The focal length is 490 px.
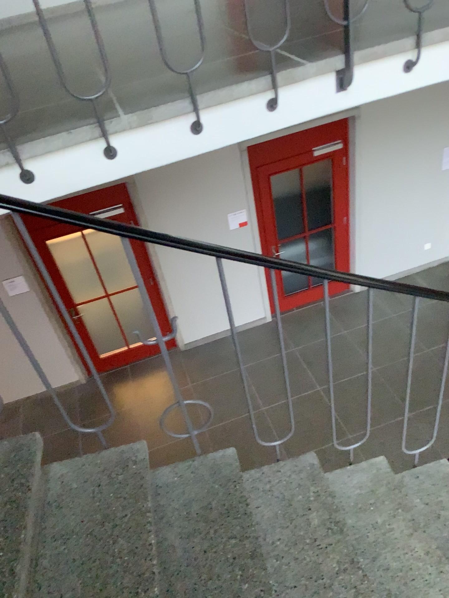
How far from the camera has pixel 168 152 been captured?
179 cm

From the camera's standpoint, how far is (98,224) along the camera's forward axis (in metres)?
1.17

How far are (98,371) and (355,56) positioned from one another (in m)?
1.46

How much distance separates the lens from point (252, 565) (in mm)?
1438

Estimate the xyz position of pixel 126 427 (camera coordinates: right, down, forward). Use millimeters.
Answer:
(-318, 442, 1618)

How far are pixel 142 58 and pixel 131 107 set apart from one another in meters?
0.80

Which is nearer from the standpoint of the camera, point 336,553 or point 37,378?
point 37,378

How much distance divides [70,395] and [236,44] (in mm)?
1629

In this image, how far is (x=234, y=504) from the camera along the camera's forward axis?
5.12ft

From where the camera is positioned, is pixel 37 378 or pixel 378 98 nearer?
pixel 37 378

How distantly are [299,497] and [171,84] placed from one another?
1599 millimetres

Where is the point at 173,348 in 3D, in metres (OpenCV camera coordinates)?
(-0.15, 0.16, 1.46)

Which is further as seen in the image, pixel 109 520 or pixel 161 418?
pixel 161 418

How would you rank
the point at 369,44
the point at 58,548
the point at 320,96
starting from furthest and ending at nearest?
the point at 369,44 → the point at 320,96 → the point at 58,548

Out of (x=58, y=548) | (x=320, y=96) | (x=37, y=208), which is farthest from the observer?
(x=320, y=96)

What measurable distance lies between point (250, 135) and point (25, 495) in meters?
1.42

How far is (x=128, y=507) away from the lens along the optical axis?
57.0 inches

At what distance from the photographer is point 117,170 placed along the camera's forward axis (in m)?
1.76

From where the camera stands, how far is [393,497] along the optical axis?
6.17 feet

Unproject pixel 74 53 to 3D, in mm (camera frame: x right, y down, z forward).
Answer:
(-777, -1251, 2584)

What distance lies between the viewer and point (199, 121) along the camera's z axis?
1.76 metres

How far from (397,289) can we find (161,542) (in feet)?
3.48

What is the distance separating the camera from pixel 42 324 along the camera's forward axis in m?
1.31
